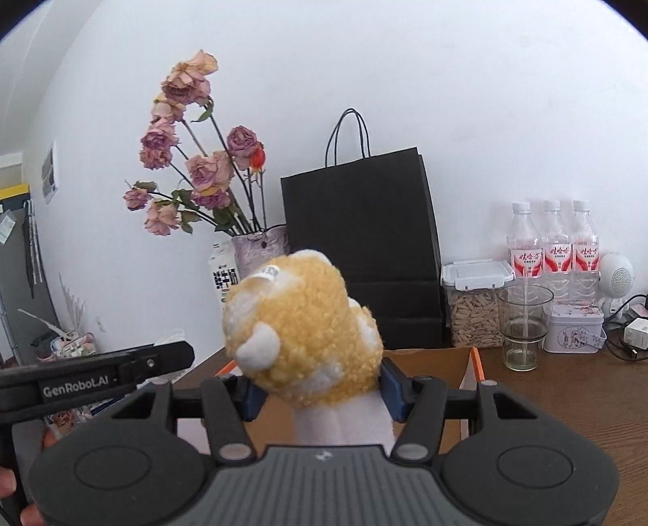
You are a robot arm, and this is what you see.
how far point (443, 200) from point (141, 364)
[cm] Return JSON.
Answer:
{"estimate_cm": 52.5}
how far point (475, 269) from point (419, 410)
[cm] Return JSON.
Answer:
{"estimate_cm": 43.9}
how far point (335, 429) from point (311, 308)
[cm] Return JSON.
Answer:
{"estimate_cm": 5.0}
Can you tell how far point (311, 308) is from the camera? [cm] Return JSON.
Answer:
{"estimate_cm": 10.0}
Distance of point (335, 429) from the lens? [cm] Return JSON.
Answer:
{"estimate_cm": 10.9}
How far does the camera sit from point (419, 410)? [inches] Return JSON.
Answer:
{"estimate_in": 2.9}
